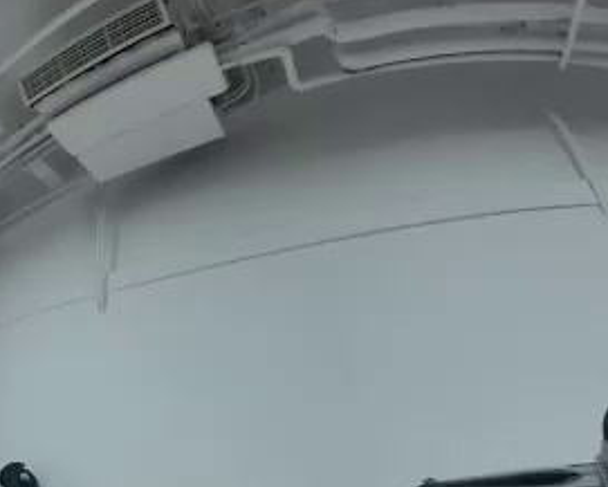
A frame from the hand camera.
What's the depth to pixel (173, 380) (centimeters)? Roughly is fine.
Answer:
It's about 146 centimeters away.
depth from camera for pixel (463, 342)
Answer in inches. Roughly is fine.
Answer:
Maybe 56 inches.
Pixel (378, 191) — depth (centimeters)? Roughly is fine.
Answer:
Looks like 194 centimeters.
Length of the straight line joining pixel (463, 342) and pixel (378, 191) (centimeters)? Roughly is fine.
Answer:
I get 88 centimeters.
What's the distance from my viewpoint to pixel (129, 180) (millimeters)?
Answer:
2443 millimeters.
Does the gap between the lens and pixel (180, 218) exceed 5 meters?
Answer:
no
